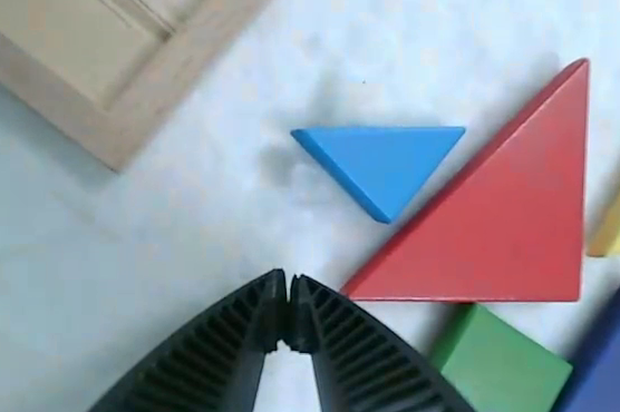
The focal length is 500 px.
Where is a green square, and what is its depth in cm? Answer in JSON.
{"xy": [500, 370], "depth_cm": 13.8}
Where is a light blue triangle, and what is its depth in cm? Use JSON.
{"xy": [380, 162], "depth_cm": 12.8}
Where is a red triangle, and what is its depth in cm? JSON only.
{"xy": [503, 221], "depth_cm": 13.9}
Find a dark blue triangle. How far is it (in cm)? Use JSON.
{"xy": [614, 372], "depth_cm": 14.9}
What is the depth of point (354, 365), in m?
0.09
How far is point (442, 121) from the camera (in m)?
0.14
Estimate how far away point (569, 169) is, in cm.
14.2
